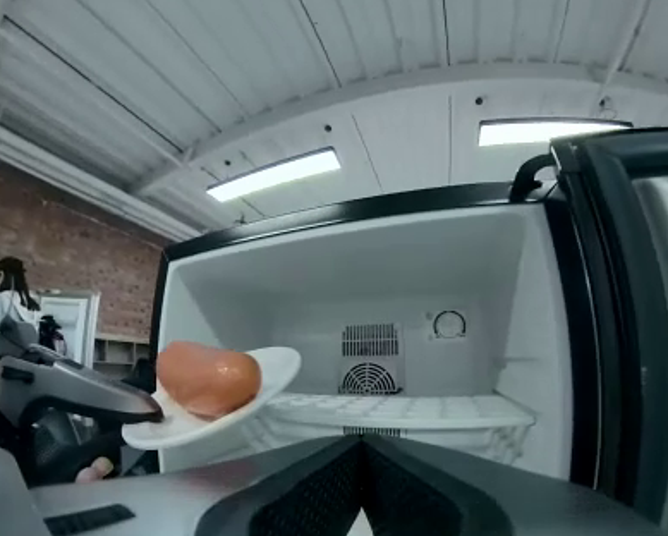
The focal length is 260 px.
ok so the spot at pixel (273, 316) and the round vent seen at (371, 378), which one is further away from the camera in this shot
the spot at pixel (273, 316)
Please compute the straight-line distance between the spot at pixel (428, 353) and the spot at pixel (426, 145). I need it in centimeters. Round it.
approximately 230cm
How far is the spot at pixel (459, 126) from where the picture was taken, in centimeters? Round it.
approximately 191cm
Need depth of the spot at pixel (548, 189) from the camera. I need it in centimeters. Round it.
approximately 15cm
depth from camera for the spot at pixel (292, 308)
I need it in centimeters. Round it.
approximately 44cm
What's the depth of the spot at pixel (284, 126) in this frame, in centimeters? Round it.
approximately 179cm
